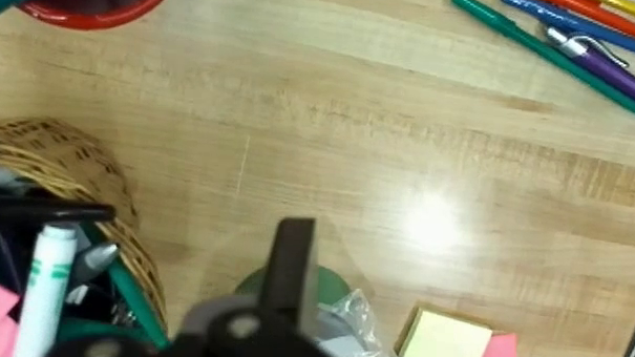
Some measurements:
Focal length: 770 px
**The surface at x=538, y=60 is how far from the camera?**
Approx. 441 mm

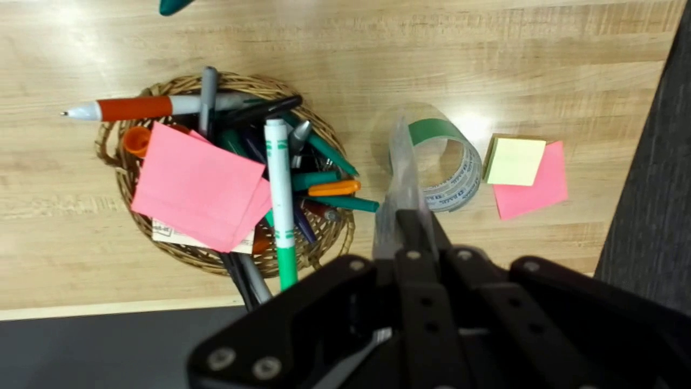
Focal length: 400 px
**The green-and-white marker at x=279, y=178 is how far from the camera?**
Approx. 275 mm

